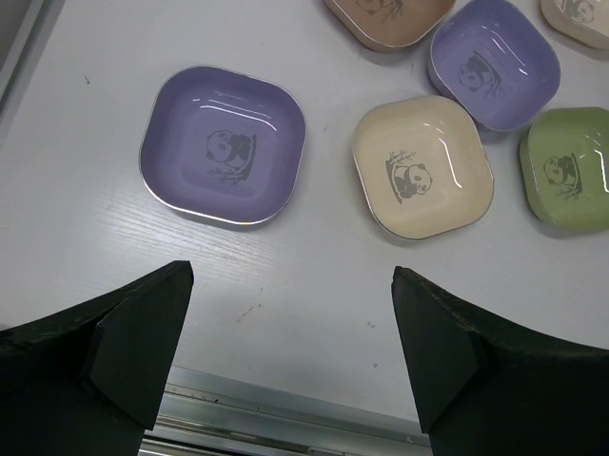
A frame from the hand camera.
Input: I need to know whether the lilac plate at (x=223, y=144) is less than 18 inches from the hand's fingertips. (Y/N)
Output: Y.
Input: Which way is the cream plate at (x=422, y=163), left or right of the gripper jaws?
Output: Going by the photo, right.
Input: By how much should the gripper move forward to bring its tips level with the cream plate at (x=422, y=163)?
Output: I'd say 24.0 centimetres.
